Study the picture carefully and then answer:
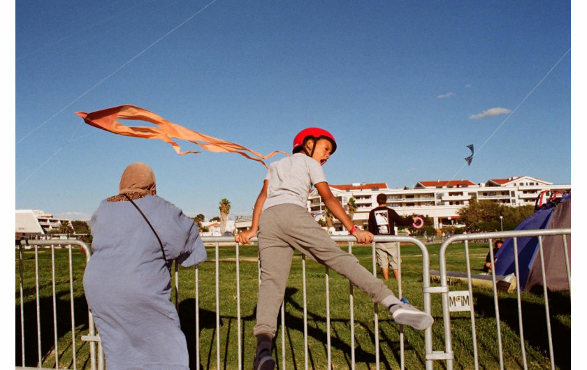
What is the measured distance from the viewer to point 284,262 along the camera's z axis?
3.10m

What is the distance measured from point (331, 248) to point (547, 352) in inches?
103

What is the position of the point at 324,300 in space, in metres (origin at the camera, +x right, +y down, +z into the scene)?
(0.51, 1.89, 6.43)

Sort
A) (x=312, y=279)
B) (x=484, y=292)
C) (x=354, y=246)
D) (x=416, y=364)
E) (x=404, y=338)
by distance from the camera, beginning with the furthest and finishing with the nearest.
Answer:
(x=354, y=246) > (x=312, y=279) > (x=484, y=292) > (x=404, y=338) > (x=416, y=364)

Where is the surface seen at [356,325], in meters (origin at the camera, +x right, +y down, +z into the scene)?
(0.78, 1.73, 4.84)

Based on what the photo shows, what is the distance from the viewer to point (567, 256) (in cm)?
313

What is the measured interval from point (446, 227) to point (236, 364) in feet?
257

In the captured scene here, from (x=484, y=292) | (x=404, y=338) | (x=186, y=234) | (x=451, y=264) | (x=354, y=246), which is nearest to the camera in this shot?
(x=186, y=234)

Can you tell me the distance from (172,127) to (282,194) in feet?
5.20

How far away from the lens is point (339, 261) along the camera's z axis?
9.77 feet

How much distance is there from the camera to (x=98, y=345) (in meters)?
3.36

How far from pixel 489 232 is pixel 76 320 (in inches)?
209

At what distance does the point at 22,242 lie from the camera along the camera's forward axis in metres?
3.82

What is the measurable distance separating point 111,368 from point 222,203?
243 ft

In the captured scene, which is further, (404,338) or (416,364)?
(404,338)

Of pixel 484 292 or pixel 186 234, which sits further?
pixel 484 292

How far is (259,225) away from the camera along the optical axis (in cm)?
313

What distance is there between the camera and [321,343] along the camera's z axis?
428cm

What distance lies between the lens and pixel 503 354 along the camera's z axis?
3832 mm

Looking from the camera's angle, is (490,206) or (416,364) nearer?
(416,364)

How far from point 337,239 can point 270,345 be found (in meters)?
0.96

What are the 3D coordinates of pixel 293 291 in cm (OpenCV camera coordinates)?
(1, 203, 748)

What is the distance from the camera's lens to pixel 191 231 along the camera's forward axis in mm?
2783
